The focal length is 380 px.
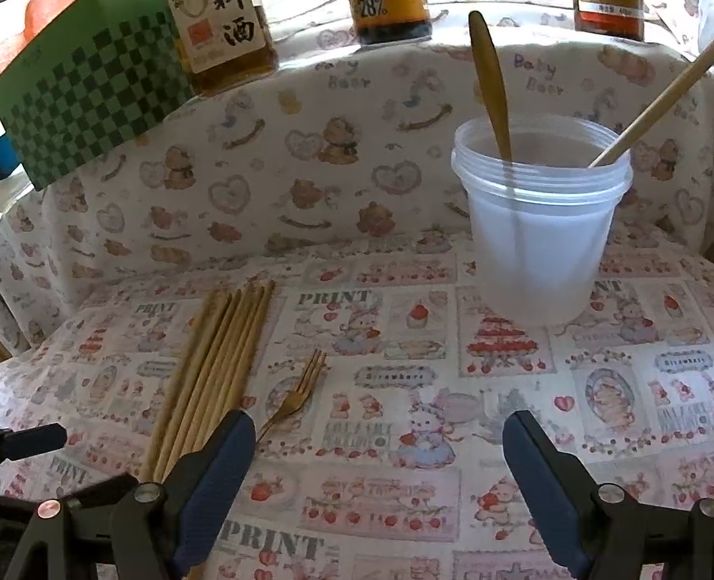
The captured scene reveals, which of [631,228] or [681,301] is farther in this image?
[631,228]

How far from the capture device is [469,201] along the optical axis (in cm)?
19.0

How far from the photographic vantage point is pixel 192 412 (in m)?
0.215

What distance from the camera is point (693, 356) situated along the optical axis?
158 millimetres

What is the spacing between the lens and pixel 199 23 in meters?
0.212

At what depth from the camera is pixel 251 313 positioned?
0.273 metres

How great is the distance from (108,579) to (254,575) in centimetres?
9.9

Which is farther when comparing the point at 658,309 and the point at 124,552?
the point at 658,309

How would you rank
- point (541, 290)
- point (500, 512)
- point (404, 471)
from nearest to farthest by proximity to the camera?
point (500, 512) → point (404, 471) → point (541, 290)

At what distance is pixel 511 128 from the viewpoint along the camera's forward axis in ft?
0.680

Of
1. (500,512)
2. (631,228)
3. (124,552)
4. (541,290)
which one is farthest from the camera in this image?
(631,228)

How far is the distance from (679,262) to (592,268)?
12.5cm

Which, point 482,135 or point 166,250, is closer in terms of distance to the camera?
point 482,135

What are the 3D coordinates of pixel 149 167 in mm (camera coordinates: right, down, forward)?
(-175, -104, 276)

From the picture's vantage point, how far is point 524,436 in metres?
0.090

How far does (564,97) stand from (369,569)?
0.298 m

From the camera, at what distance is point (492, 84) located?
0.120 metres

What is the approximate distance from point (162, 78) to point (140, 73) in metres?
0.025

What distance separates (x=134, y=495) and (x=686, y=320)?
0.288 metres

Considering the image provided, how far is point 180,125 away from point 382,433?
26.1cm

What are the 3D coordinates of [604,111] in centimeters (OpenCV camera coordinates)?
(17.4, -13.2, 21.0)

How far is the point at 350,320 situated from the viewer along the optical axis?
0.813 feet

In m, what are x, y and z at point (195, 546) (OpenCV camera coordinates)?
(-0.036, 0.055, 0.064)
